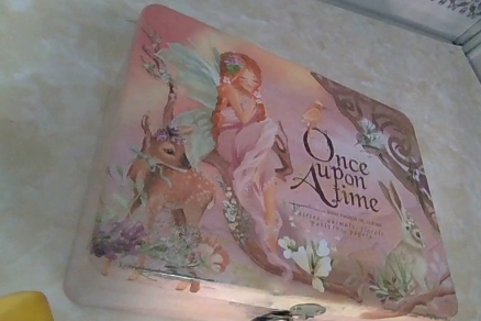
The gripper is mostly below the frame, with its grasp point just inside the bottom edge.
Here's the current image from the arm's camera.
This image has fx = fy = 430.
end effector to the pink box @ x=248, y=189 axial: 147 mm
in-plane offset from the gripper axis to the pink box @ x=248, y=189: 10 mm left, 53 mm down
